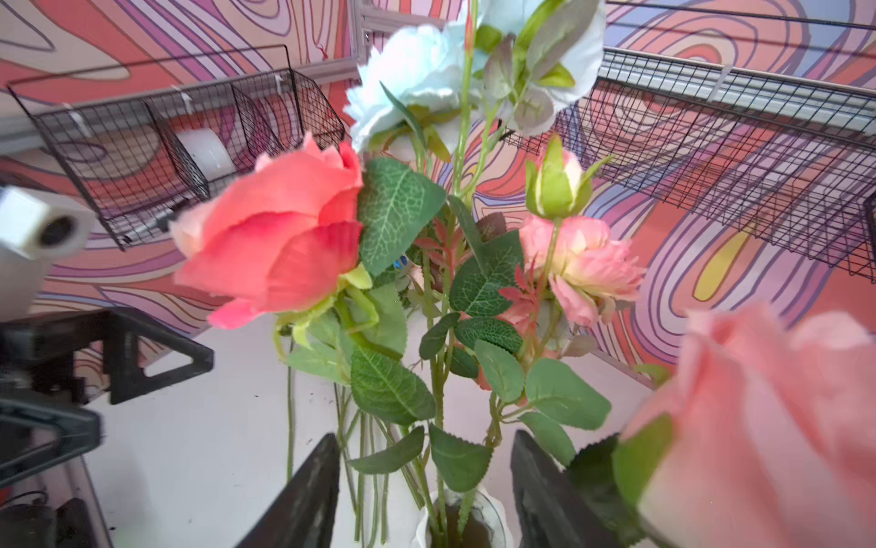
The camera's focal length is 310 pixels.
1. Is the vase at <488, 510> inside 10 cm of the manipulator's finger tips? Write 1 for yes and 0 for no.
0
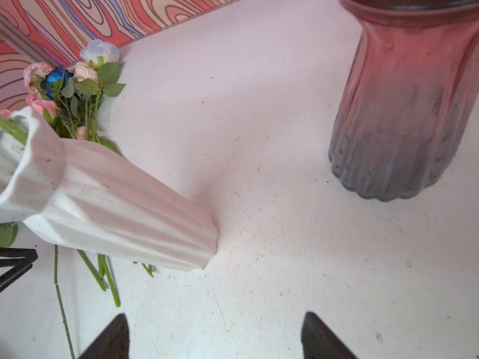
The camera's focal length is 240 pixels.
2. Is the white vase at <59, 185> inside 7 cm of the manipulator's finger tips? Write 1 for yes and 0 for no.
0
